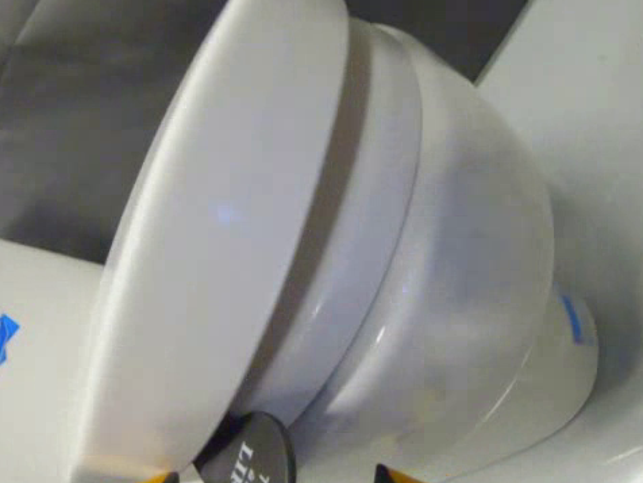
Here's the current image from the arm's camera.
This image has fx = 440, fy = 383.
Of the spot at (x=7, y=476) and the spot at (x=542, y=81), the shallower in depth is the spot at (x=7, y=476).
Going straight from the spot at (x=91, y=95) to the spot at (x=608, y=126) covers 656 millimeters.
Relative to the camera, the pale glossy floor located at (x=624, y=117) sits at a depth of 374 millimeters.
